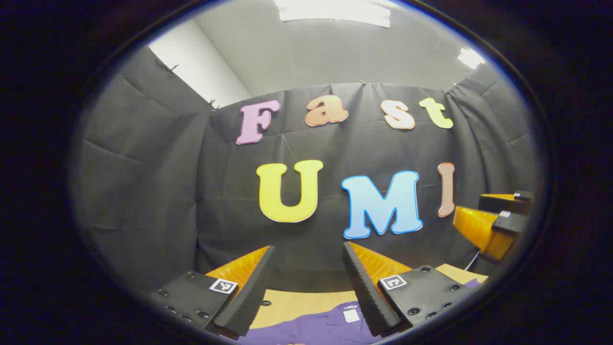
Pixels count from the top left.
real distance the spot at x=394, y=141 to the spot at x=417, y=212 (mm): 447
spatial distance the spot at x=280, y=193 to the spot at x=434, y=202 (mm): 837
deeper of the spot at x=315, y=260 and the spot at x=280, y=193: spot at x=280, y=193
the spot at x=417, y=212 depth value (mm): 582
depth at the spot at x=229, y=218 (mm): 768
